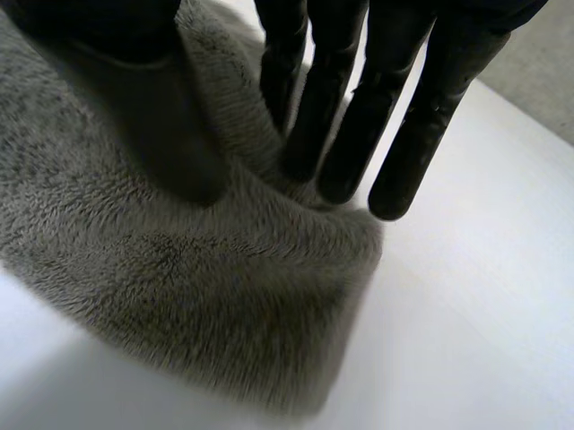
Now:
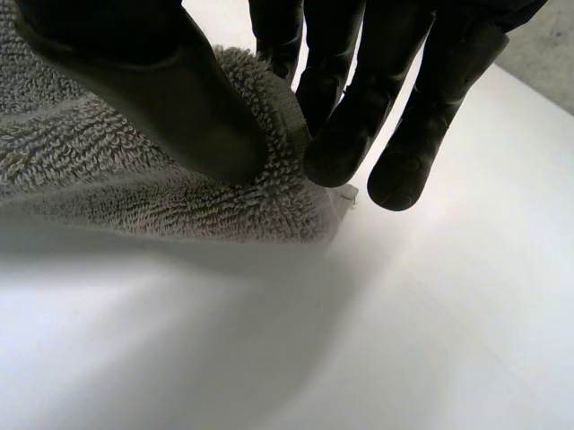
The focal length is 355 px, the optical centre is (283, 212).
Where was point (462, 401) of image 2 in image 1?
[442, 366]
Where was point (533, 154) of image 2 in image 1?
[482, 136]
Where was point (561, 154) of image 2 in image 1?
[505, 137]
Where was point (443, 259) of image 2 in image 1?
[414, 234]
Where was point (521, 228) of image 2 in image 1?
[479, 204]
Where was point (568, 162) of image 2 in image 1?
[511, 144]
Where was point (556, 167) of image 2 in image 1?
[502, 148]
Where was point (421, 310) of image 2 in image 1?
[398, 283]
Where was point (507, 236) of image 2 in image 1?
[467, 211]
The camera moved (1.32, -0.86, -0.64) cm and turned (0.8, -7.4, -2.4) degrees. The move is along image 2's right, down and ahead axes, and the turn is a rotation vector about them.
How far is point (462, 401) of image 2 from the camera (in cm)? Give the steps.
Match in image 1: (442, 366)
Lens distortion: small
Corrected for the turn = (442, 366) rotated by (-0.8, 7.4, 2.4) degrees = (495, 391)
Parallax in x = 495 - 462 = 33 px
Pixels from centre = 495 - 283 = 212 px
Depth = (focal length * move right - pixels from centre * move ahead) / parallax = (355 * 1.32 - 212 * (-0.64)) / 33 = (468.6 - (-135.68)) / 33 = 604.28 / 33 = 18.3 cm
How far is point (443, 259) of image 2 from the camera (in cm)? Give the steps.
Match in image 1: (414, 234)
Lens distortion: small
Corrected for the turn = (414, 234) rotated by (-0.8, 7.4, 2.4) degrees = (468, 247)
Parallax in x = 468 - 443 = 25 px
Pixels from centre = 468 - 283 = 185 px
Depth = (focal length * move right - pixels from centre * move ahead) / parallax = (355 * 1.32 - 185 * (-0.64)) / 25 = (468.6 - (-118.4)) / 25 = 587 / 25 = 23.5 cm
